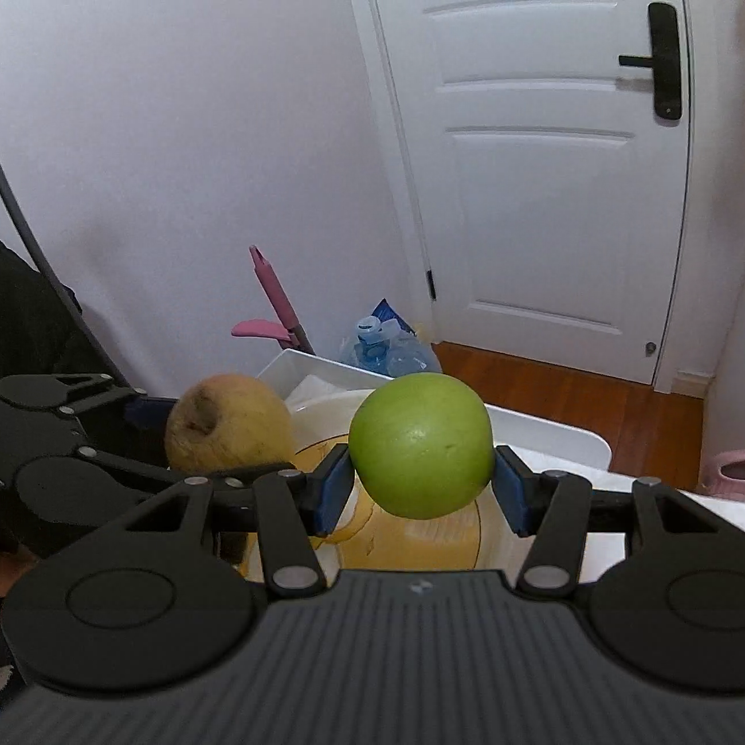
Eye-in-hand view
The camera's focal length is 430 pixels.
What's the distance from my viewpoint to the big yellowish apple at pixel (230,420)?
18.4 cm.
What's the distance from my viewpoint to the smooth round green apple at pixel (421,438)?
12.0 cm.
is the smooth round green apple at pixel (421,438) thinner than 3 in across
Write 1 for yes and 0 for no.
1
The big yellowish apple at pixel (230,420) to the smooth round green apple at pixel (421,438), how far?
10.9 cm.
